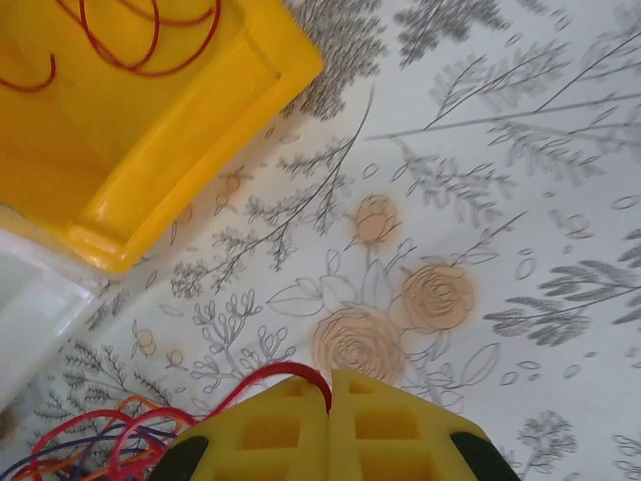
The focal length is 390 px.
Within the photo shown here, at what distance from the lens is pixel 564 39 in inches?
5.52

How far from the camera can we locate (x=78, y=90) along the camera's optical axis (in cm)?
20.0

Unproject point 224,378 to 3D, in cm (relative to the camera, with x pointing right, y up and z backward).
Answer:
(-4.6, -6.5, -18.3)

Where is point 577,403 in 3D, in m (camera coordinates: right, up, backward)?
(0.093, -0.059, -0.141)

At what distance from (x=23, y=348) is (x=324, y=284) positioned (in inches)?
5.33

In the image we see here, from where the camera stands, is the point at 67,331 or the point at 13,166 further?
the point at 67,331

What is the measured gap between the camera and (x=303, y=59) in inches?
5.31

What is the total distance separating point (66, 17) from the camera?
0.660ft

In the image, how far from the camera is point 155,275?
7.60 inches

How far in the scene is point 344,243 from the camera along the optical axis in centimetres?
16.5

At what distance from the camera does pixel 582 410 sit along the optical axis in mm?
140

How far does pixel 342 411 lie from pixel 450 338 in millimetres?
95

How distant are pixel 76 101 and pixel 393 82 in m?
0.162

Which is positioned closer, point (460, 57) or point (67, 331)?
point (460, 57)

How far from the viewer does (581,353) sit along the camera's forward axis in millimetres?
140

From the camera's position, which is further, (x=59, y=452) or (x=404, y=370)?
(x=59, y=452)

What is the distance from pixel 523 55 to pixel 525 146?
3.4 cm

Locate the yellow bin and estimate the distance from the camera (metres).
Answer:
[191, 170], 0.147 metres
